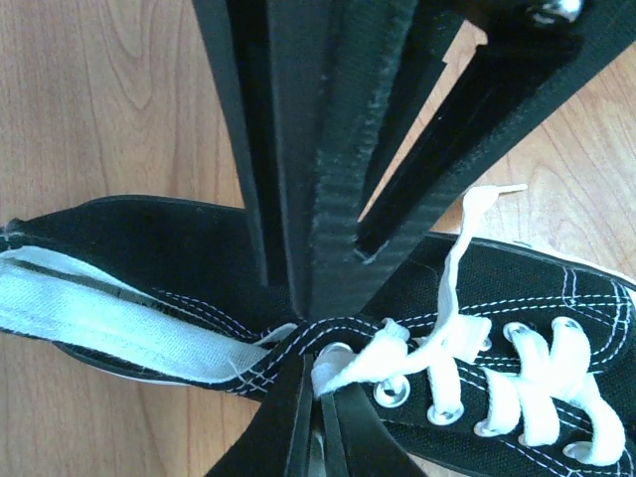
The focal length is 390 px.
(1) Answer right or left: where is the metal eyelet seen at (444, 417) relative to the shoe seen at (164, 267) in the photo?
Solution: right
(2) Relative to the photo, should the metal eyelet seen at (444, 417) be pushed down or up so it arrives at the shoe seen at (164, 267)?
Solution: up
